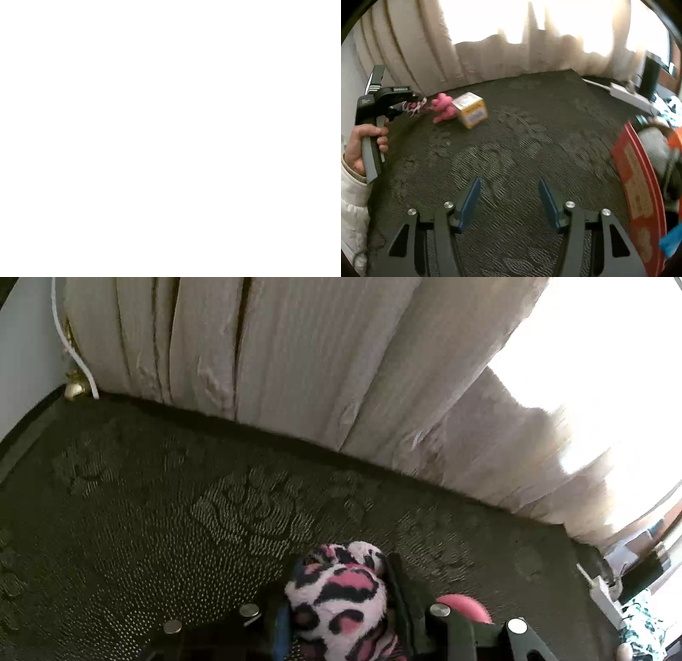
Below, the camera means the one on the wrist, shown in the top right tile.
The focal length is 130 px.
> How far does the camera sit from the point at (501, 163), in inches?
6.8
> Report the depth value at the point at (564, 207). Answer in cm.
7.2
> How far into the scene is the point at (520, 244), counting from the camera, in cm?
10.1
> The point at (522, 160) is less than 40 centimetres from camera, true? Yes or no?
yes
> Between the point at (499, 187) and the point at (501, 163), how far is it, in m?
0.035
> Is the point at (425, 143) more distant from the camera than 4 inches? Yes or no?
yes
